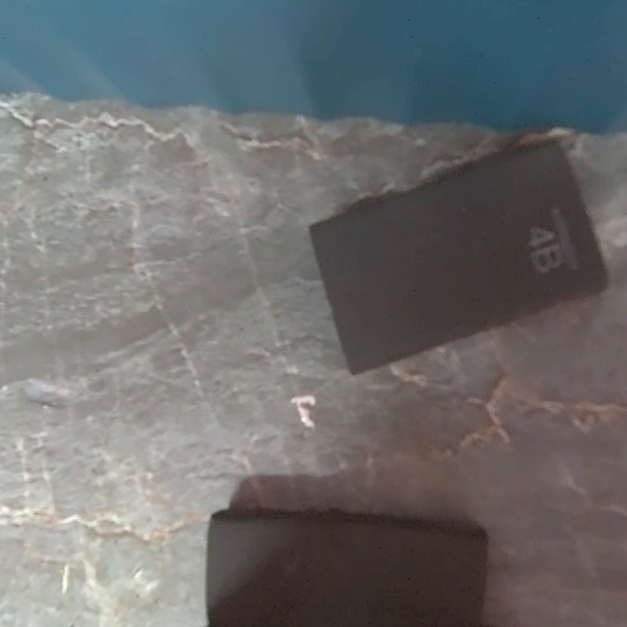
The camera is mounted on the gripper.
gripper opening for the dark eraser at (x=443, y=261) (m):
0.024
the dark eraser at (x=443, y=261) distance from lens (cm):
9.8
